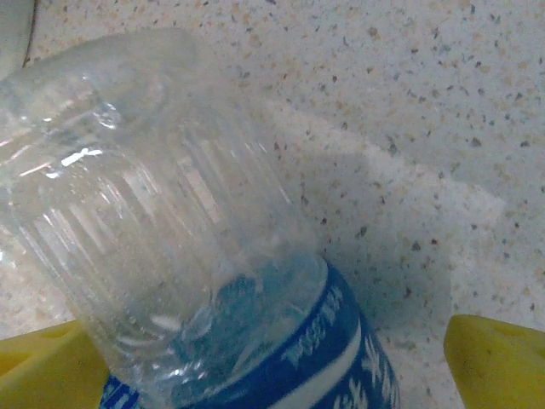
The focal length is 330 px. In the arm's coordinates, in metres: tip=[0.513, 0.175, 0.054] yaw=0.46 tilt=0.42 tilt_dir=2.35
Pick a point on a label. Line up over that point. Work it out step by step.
Label: pixel (332, 365)
Spot straight below the gripper: (278, 331)
Error right in the picture ≈ 0.014 m
Error up in the picture ≈ -0.003 m
Picture right, in the arm's axes = (cos(yaw), sin(yaw)) = (cos(0.46), sin(0.46)) = (0.896, 0.444)
Picture up, in the arm's axes = (-sin(yaw), cos(yaw)) = (-0.444, 0.896)
Move = error right × picture right + error up × picture up = 0.014 × (0.896, 0.444) + (-0.003) × (-0.444, 0.896) = (0.014, 0.004) m
New position = tip + move = (0.513, 0.175) + (0.014, 0.004) = (0.527, 0.179) m
Length of the move = √(0.014² + 0.004²) = 0.015 m
Lined up before moving (within 0.02 m)? 0.015 < 0.02, so yes
